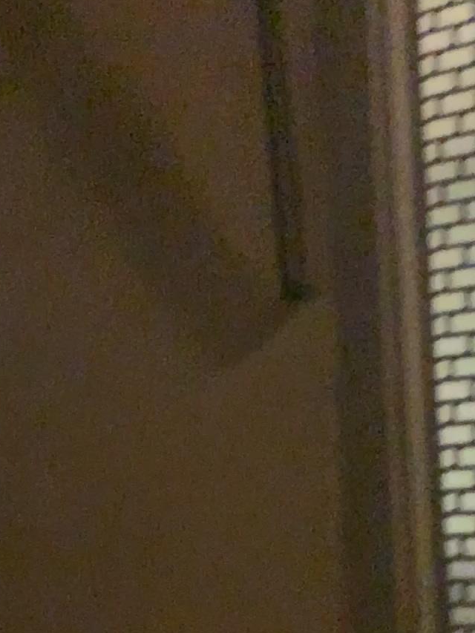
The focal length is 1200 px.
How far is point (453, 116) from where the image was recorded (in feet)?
11.1

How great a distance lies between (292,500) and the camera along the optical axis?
3307 mm

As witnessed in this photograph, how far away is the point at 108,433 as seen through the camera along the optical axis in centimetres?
369

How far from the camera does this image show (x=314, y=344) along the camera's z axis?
3.31 metres

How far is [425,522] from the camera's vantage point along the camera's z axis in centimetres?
317

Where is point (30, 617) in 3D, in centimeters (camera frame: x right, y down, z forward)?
(-66, 96, 379)

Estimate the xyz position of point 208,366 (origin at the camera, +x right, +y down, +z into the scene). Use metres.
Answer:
(-0.08, 0.15, 3.51)

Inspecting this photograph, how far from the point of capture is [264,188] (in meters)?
3.48

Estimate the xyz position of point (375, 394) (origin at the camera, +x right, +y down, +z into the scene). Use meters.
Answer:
(0.38, 0.21, 3.26)

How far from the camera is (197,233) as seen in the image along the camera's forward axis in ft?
11.8

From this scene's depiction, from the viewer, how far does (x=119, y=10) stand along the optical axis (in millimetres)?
3856

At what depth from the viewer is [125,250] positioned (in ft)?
12.3
